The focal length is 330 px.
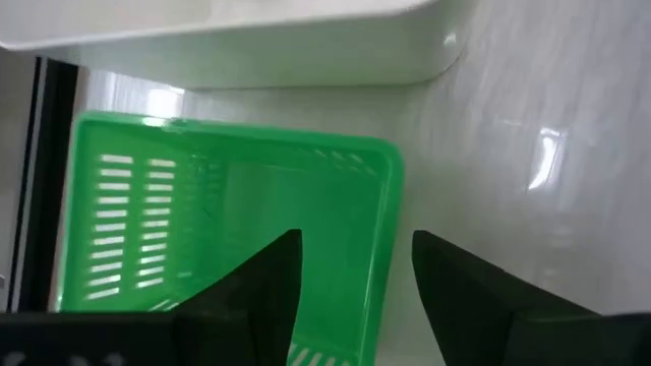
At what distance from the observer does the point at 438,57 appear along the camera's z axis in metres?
0.122

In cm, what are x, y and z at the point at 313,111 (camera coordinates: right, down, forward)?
(-0.8, -4.0, 17.5)

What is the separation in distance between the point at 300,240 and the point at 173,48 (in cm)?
8.0

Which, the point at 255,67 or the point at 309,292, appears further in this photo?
the point at 309,292

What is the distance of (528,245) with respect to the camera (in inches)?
5.47

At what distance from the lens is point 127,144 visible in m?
0.159

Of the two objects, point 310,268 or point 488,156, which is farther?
point 310,268

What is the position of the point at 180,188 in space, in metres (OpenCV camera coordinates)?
(-0.084, 0.001, 0.188)

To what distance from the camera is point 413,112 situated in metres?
0.157

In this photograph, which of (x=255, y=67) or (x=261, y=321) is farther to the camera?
(x=255, y=67)

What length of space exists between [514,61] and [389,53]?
0.071 m

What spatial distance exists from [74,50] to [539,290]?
0.167 m

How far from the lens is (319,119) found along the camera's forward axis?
174 mm

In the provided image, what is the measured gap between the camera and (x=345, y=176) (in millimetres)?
167

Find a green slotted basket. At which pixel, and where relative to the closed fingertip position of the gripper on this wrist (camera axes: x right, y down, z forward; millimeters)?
(203, 203), offset (-84, -9, 87)

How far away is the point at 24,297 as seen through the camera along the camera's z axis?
238 millimetres

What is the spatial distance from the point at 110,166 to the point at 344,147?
119 millimetres

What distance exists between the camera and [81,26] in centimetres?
16.0
